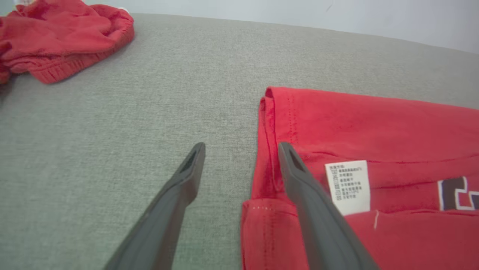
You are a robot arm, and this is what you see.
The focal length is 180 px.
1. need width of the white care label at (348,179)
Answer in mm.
25
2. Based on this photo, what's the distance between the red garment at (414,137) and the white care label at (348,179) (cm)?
9.9
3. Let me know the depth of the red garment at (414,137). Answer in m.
0.154
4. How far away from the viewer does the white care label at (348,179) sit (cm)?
11.2
